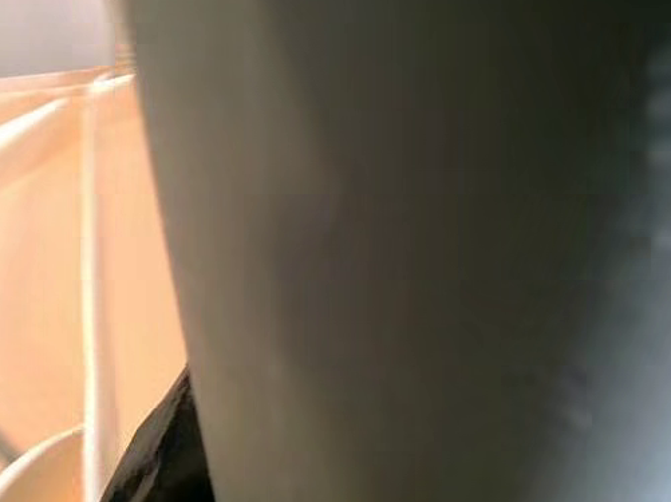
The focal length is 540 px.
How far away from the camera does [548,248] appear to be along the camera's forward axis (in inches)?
1.85

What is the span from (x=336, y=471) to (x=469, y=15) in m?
0.05

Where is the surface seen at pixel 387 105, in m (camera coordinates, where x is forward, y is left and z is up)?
(0.046, -0.004, 0.012)

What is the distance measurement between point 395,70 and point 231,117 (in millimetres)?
27

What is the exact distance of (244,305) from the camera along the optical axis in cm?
5.6

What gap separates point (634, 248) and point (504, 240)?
0.036 feet

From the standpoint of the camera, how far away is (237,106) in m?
0.06

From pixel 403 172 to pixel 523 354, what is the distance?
0.02 metres

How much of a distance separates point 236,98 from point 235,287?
0.02 meters

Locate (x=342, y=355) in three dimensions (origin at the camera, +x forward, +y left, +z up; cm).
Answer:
(5.5, -0.1, -1.1)

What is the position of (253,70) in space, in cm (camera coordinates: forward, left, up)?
(6.0, 0.9, 2.0)

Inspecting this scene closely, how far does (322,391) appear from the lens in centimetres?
5.7

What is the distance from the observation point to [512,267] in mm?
48

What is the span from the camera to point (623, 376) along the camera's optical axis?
0.169 ft

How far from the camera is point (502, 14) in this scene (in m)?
0.04

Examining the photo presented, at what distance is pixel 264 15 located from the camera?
0.188 ft

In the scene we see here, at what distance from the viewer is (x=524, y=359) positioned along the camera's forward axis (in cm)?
5.1
